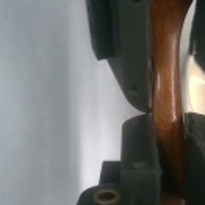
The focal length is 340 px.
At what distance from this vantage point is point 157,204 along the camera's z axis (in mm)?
72

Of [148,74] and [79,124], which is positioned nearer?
[148,74]

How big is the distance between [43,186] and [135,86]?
115 mm

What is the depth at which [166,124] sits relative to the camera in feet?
0.302

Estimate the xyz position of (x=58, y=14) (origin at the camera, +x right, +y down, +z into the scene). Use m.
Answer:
(-0.025, -0.051, 0.206)

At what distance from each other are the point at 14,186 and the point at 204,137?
128 mm

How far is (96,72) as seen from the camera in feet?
0.662

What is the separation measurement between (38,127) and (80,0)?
8.0cm

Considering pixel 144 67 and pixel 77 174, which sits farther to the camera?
pixel 77 174

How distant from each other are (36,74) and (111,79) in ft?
0.139

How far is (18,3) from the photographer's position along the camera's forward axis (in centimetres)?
20.4

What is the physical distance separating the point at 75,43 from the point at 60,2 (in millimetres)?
26

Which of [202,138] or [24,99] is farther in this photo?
[24,99]

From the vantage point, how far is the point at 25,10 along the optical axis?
20.4 centimetres

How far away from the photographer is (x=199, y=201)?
76 mm

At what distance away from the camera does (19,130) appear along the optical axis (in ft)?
0.619

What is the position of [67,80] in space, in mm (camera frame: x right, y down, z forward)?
(-19, -12, 199)

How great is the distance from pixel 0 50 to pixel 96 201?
0.481 feet

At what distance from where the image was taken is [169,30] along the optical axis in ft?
0.309

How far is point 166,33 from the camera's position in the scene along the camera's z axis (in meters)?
0.094

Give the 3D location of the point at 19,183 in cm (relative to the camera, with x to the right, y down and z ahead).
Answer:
(-4.3, 4.3, 18.2)
